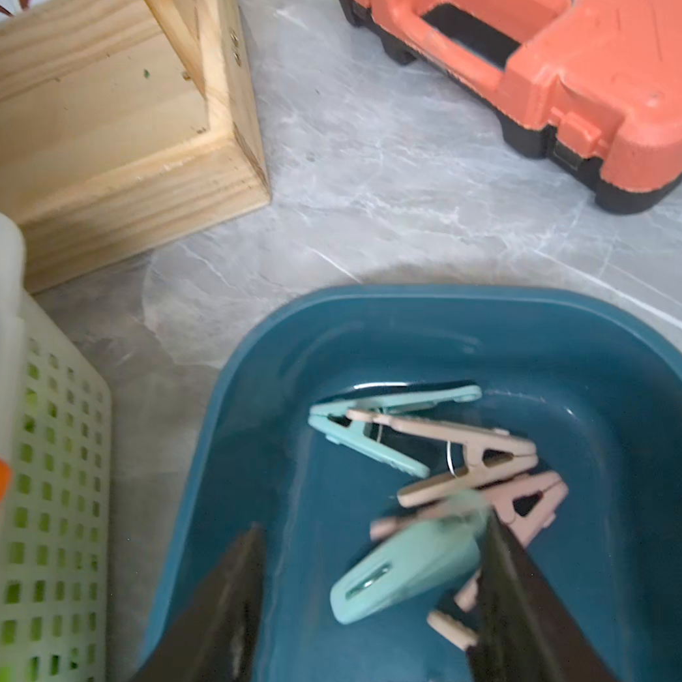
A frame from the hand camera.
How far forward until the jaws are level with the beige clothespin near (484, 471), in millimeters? 69 millimeters
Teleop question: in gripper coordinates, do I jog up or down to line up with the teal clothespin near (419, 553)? down
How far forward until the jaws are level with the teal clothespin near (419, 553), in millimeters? 43 millimeters
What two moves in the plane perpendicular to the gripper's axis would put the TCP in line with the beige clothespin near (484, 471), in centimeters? right: 4.5 centimeters, down: 4.7 centimeters
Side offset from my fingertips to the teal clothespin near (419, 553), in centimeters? right: 1.7 centimeters
